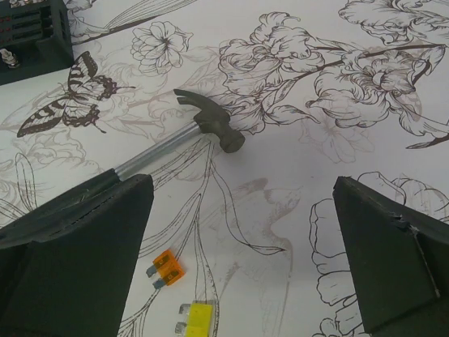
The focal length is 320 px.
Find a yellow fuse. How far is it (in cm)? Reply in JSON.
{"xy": [199, 318], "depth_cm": 17.9}
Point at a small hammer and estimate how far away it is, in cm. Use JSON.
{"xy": [211, 120], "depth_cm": 22.8}
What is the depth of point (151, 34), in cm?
29.1
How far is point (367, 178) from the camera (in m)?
0.225
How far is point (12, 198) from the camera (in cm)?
21.3
